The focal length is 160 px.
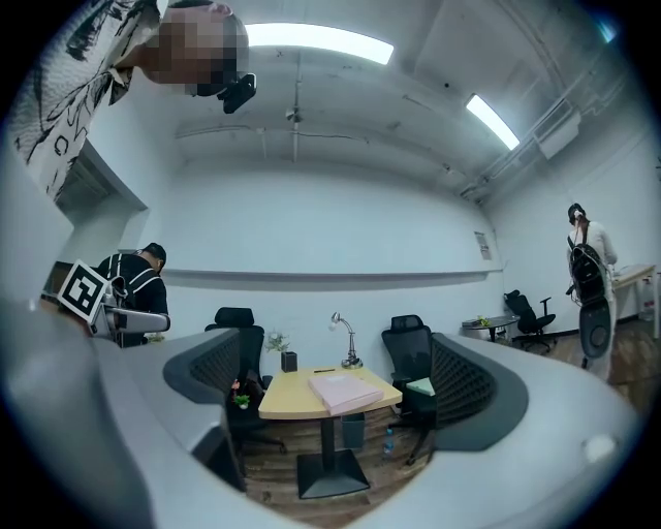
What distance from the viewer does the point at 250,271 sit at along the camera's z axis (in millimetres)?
1325

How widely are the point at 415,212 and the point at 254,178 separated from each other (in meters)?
2.187

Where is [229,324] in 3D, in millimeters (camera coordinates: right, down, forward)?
(-888, 584, 1162)

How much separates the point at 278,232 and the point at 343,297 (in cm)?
92.5

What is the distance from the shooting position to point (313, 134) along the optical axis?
4.980 ft

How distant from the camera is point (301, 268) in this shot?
1.431 m

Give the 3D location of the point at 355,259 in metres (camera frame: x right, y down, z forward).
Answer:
(0.246, 0.017, 1.574)

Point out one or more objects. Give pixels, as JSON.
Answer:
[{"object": "small yellow table", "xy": [284, 404]}]

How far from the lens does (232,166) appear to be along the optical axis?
5.480 feet

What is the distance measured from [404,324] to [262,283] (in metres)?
1.476

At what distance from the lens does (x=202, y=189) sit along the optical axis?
1.488 meters

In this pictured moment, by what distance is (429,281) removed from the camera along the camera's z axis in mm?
1842

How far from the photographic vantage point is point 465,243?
2.084 m

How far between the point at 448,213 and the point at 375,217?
1.517 meters

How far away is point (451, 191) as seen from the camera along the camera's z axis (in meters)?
2.495

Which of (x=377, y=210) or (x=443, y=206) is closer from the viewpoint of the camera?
(x=377, y=210)

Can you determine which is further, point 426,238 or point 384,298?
point 426,238

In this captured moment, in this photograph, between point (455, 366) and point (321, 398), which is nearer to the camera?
point (455, 366)
